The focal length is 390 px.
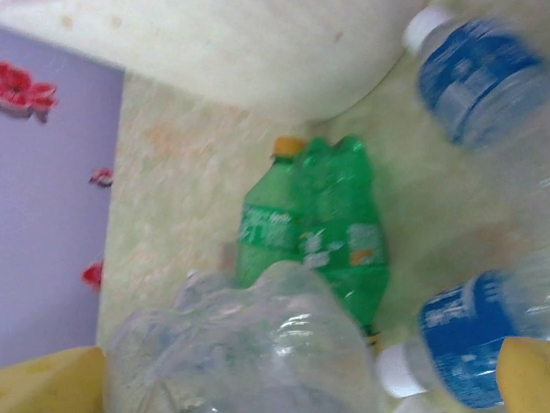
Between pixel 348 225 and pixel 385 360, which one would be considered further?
pixel 348 225

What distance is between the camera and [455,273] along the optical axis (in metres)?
0.254

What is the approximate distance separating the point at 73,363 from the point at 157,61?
19.0cm

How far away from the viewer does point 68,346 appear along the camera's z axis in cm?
65.3

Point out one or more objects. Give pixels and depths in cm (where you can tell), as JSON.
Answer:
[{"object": "crumpled clear bottle", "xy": [241, 369]}, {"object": "blue-labelled bottle", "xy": [492, 78], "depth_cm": 19.7}]

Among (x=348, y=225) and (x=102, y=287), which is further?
(x=102, y=287)

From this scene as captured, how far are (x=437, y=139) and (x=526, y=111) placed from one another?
90 millimetres

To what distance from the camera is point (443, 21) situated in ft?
0.798

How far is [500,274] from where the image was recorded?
0.193m

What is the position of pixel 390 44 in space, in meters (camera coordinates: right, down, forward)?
(0.089, -0.124, 0.295)

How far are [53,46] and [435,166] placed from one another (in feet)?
2.256

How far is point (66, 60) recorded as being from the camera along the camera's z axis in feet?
2.284

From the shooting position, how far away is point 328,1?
0.788 feet

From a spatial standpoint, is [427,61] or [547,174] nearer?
[547,174]

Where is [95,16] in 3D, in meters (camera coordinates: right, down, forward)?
(-0.087, -0.092, 0.192)

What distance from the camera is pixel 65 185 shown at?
0.677m

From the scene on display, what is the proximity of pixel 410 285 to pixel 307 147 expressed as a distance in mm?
125

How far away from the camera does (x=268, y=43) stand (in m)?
0.241
